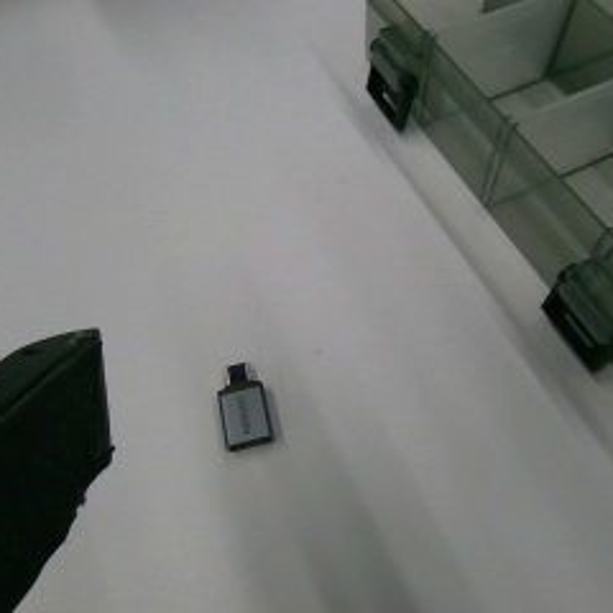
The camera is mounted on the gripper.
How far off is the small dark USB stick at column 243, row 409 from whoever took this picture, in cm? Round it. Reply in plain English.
Seen from the camera, the small dark USB stick at column 243, row 409 lies at a depth of 17cm.

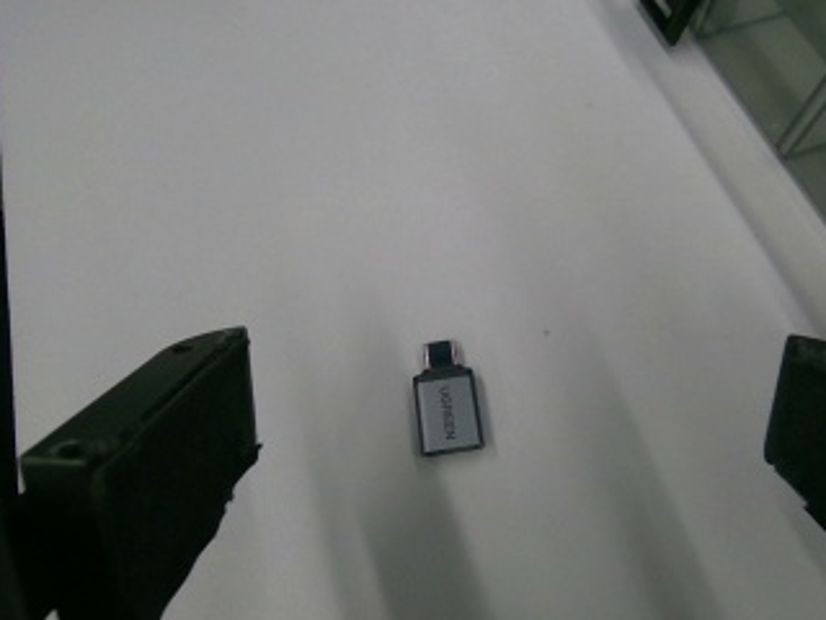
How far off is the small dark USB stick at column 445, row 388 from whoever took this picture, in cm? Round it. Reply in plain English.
Seen from the camera, the small dark USB stick at column 445, row 388 lies at a depth of 13cm.

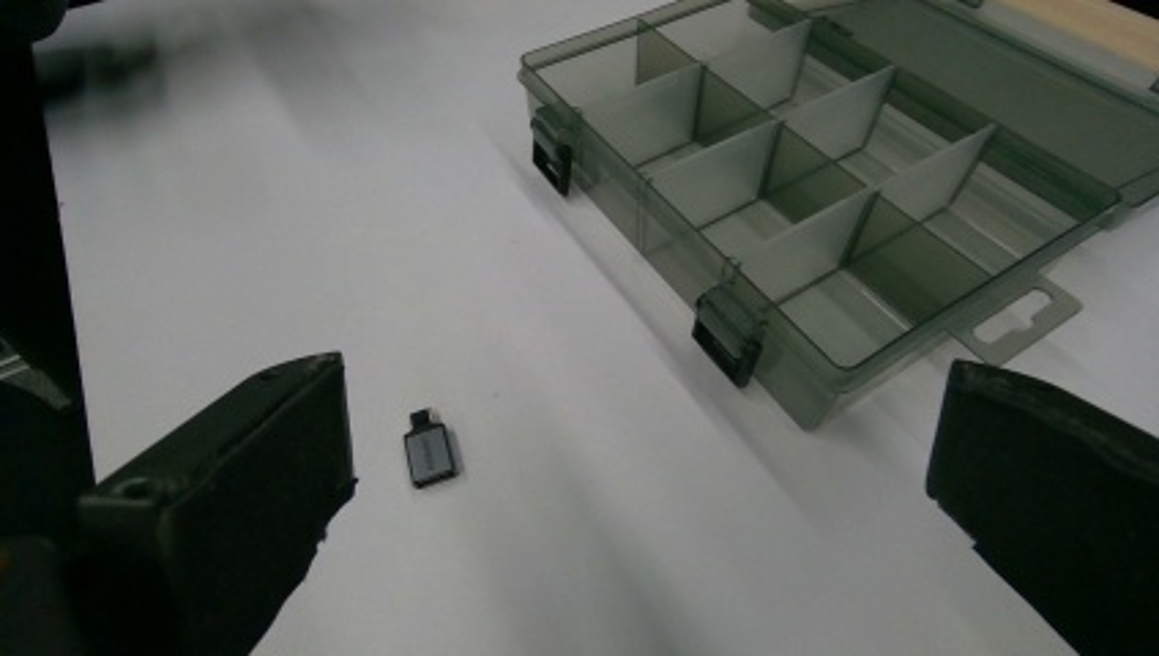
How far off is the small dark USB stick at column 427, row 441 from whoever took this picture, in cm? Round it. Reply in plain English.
Seen from the camera, the small dark USB stick at column 427, row 441 lies at a depth of 20cm.

